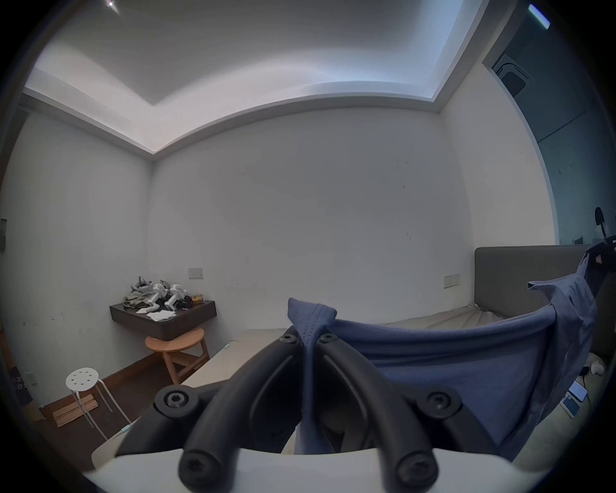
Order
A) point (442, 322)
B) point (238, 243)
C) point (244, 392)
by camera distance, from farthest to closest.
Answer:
point (238, 243) → point (442, 322) → point (244, 392)

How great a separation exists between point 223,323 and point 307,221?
113.9 centimetres

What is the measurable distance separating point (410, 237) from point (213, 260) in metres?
1.612

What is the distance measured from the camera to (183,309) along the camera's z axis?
1.116 meters

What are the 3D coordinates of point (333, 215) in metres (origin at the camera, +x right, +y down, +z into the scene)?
(0.185, -0.229, 1.314)

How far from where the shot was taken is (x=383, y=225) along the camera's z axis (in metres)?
1.269

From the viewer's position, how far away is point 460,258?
1.174m

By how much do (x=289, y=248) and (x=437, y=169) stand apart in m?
1.426

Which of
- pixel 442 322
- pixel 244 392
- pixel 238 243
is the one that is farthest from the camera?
pixel 238 243

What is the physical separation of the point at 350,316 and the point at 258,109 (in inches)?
74.25

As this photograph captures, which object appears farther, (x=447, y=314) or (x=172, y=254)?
(x=172, y=254)

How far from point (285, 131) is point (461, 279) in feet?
6.469

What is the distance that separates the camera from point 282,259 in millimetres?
1352

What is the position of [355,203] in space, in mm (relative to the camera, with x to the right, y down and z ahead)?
(349, -322, 1297)

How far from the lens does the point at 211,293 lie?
1425 millimetres

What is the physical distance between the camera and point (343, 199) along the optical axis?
4.291ft

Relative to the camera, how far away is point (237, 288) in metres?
1.393

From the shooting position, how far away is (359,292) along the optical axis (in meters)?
1.279

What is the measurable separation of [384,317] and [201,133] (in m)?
2.358

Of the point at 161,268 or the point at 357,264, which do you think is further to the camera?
the point at 161,268

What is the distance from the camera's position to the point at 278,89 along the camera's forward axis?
1290 mm

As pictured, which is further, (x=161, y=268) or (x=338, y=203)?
(x=161, y=268)

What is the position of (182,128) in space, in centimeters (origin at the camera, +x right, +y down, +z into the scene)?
(-138.9, -131.7, 141.6)
